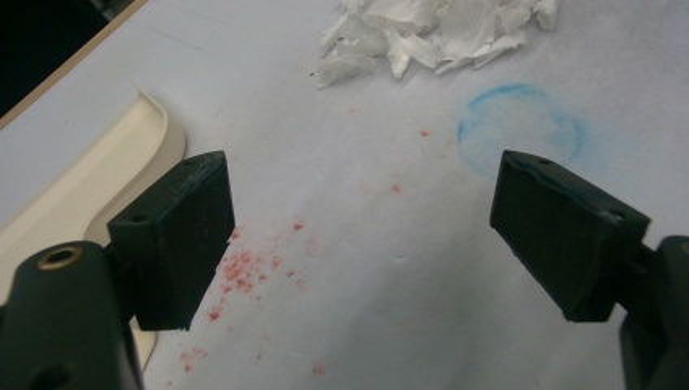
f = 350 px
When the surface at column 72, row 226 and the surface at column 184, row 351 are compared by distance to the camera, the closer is the surface at column 184, row 351.
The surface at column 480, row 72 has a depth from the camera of 6.4 inches.
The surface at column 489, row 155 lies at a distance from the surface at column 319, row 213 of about 2.9 inches.
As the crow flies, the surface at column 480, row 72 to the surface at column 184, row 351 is 7.0 inches.
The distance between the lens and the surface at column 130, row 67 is 11.6 inches.
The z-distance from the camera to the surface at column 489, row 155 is 5.5 inches.
